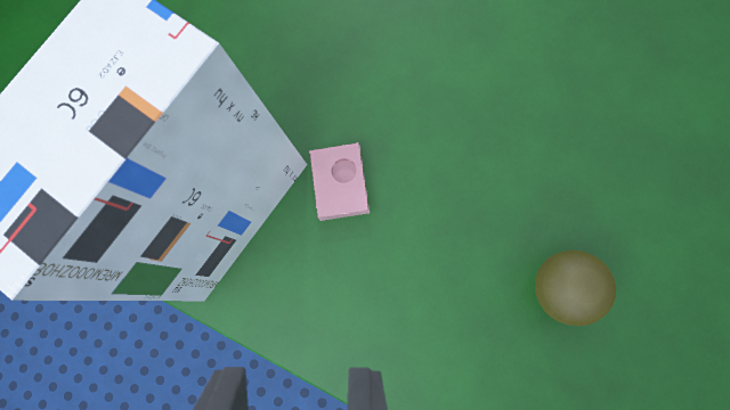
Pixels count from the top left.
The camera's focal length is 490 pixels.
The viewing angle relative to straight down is 12 degrees.
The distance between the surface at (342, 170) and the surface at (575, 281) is 0.204 meters.
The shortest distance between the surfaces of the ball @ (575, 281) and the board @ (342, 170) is 0.143 meters.
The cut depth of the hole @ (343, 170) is 0.006 meters.
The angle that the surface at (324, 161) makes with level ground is 0 degrees.
